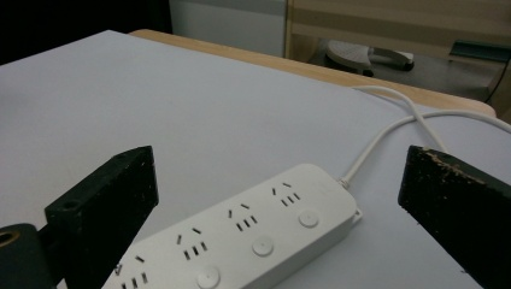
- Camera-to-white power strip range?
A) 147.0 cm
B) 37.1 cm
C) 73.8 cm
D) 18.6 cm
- D
